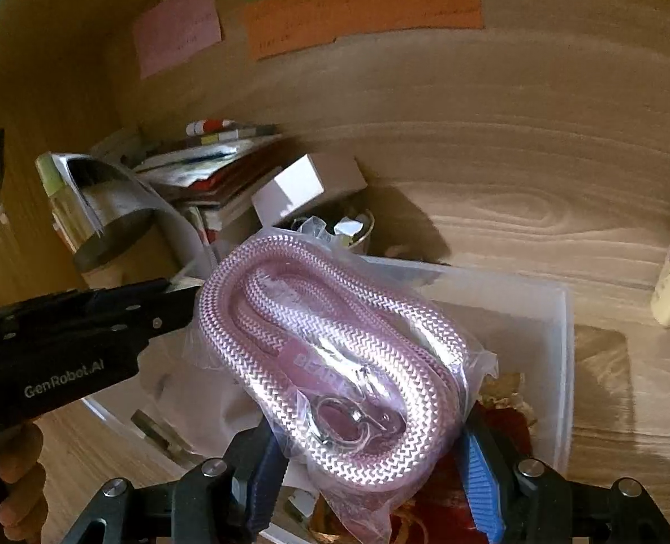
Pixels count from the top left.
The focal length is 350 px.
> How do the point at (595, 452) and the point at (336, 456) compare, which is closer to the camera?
point at (336, 456)
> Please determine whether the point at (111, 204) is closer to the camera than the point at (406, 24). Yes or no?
No
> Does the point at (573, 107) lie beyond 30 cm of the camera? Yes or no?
No
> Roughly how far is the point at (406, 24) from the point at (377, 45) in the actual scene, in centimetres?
3.0
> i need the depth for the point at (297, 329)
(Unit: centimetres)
11.8
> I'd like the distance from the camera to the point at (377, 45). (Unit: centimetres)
23.5
